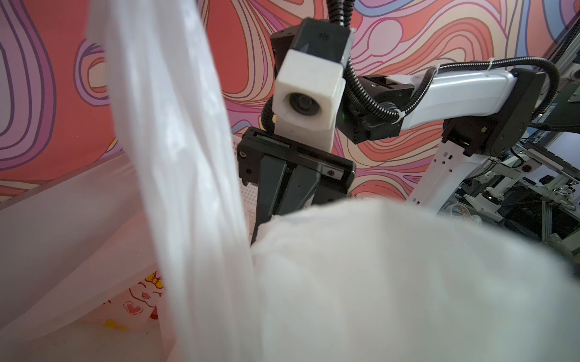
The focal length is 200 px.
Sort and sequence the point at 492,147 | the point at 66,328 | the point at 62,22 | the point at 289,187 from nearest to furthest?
the point at 289,187, the point at 66,328, the point at 492,147, the point at 62,22

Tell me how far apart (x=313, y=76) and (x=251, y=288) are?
98mm

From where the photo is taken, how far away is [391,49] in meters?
0.582

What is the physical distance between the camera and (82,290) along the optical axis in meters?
0.223

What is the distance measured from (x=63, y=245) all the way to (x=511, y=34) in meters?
1.080

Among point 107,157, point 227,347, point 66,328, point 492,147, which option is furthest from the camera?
point 107,157

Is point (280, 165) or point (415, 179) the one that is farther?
point (415, 179)

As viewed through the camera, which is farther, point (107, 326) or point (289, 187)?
point (107, 326)

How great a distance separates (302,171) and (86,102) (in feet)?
1.899

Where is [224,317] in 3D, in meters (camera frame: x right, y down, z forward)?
(-0.025, 0.048, 0.074)

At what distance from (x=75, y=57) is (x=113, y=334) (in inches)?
19.23

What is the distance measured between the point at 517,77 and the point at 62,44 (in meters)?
0.761

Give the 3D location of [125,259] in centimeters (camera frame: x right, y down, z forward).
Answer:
(-19.2, 8.8, 23.4)

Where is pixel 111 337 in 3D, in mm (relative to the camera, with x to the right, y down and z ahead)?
(-233, 195, 263)

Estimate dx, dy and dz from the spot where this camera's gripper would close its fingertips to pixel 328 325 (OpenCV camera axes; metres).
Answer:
(0.018, 0.016, 0.001)

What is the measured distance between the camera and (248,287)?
0.266 ft

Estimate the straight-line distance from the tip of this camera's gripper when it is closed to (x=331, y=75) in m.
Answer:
0.102

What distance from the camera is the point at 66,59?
39.7 cm

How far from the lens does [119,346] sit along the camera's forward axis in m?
0.259

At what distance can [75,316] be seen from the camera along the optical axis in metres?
0.224

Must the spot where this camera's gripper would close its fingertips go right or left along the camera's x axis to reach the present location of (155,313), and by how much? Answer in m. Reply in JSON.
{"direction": "left", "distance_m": 0.181}

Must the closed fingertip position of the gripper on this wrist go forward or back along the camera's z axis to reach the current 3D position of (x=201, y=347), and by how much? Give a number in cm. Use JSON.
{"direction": "back", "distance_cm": 2.5}

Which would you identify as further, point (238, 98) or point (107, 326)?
point (238, 98)

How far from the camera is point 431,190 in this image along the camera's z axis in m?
0.408

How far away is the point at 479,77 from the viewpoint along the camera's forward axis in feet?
0.902

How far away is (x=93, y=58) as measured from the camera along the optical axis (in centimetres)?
44.1

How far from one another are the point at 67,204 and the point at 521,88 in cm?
77.2
